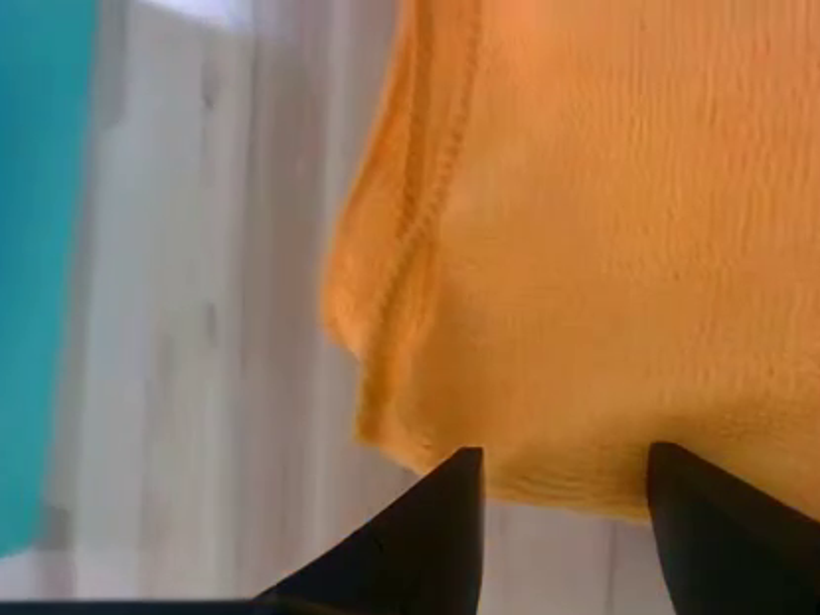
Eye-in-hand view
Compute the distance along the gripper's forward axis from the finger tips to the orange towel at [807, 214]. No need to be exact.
0.02m
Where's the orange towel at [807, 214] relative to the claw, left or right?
right
